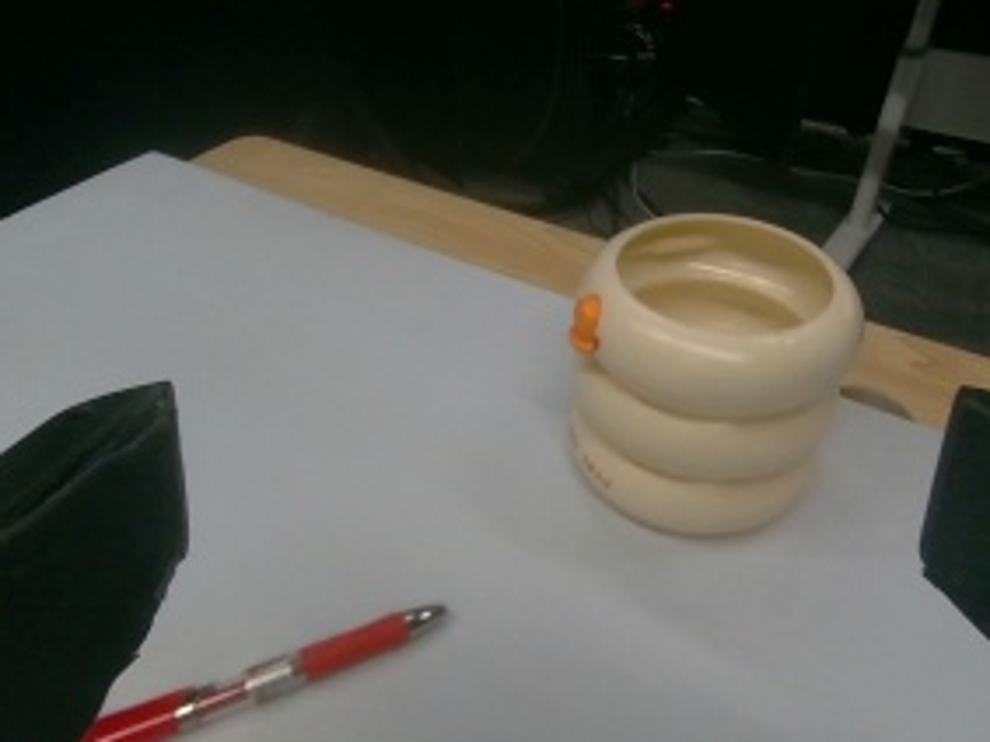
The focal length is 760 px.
Query: What's the actual width across the holder at <715, 372>?
Result: 0.097 metres
Query: What's the distance to the pen at <264, 677> from the camera position?
Result: 0.259 metres
Query: Can you tell how far the holder at <715, 372> is from the camera?
Result: 0.251 metres
